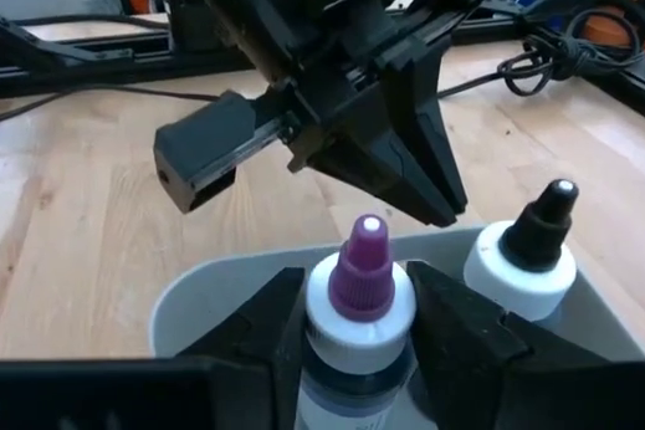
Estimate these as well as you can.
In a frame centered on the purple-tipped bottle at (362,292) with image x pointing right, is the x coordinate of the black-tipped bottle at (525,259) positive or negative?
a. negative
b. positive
b

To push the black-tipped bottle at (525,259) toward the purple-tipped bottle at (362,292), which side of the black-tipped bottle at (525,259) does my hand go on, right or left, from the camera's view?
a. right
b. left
a

